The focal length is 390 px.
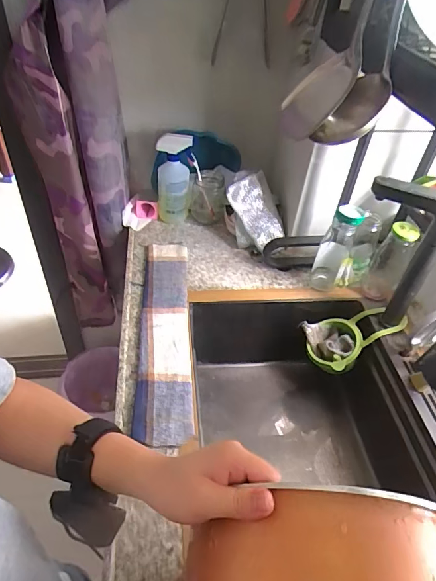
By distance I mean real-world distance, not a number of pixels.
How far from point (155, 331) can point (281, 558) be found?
48.3 cm

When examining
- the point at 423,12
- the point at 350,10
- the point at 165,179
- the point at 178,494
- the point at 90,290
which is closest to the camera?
the point at 178,494

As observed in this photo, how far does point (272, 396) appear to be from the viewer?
2.837 ft

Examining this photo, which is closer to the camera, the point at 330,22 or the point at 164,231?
the point at 330,22

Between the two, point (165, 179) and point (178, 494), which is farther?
point (165, 179)

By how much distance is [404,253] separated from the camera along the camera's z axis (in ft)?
2.449

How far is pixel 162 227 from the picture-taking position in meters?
0.958

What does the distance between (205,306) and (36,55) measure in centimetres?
55.8

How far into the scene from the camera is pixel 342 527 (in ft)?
0.850

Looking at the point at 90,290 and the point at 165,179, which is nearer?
the point at 165,179

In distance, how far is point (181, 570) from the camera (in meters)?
0.460

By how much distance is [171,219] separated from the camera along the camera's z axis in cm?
94.6

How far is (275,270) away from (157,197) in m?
0.338

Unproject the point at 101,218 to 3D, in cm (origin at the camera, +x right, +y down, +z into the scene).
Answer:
(-27.4, -16.9, 92.6)

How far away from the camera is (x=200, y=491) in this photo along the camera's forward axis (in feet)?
0.931

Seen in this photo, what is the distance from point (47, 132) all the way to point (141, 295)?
37.7 centimetres

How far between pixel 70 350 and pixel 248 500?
4.038 feet

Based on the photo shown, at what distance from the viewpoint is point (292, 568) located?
25.4 cm

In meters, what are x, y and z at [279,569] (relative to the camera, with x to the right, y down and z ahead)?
(0.040, 0.182, 0.257)

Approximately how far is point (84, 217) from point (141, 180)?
27.4 centimetres

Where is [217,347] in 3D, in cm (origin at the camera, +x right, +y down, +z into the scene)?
(-0.2, 13.7, 95.1)

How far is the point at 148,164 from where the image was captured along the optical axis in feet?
3.410

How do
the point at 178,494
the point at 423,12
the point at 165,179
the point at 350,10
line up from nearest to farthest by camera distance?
the point at 178,494, the point at 350,10, the point at 423,12, the point at 165,179
